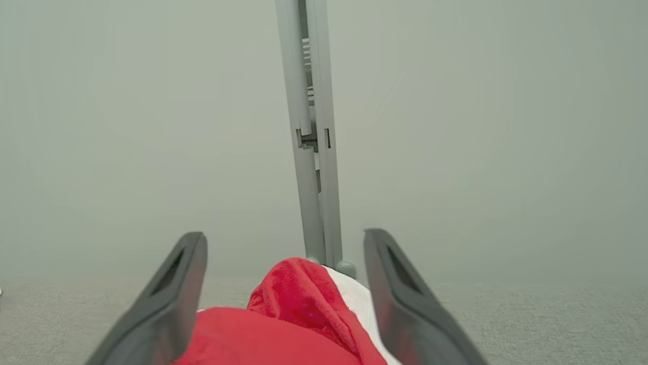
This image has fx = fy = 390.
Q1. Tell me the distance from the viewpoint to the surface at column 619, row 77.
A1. About 62.5 cm.

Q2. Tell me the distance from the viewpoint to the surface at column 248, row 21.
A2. About 68.3 cm.

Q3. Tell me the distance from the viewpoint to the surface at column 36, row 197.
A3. About 84.8 cm.

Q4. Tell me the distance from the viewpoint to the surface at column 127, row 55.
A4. About 72.5 cm.

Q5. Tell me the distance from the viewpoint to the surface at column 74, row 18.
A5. About 71.7 cm.

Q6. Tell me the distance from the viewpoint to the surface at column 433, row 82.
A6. About 66.2 cm.

